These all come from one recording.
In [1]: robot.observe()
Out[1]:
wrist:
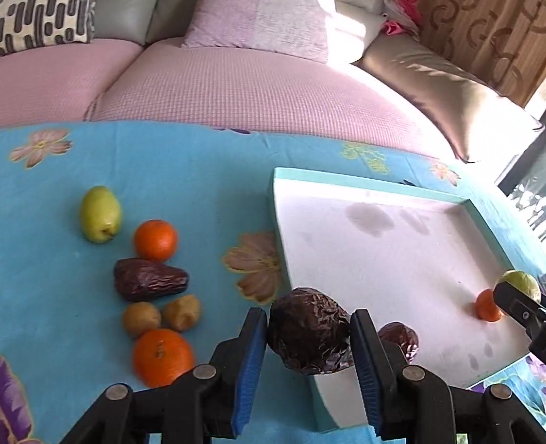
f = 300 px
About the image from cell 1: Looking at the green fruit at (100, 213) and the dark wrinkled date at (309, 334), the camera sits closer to the dark wrinkled date.
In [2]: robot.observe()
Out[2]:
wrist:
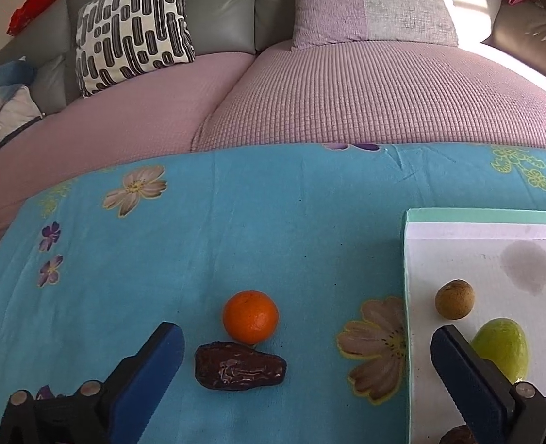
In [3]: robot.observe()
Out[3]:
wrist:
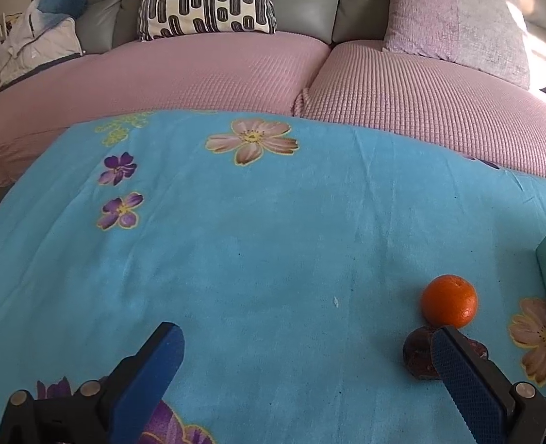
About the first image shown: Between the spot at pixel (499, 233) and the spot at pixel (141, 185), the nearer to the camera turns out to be the spot at pixel (141, 185).
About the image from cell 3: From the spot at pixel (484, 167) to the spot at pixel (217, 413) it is thirty-three centimetres.
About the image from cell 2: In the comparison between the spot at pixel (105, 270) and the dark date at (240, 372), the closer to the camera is the dark date at (240, 372).
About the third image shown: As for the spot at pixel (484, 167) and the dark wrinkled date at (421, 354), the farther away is the spot at pixel (484, 167).
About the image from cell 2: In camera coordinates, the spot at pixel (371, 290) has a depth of twenty centimetres.
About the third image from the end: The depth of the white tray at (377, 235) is thirty centimetres.
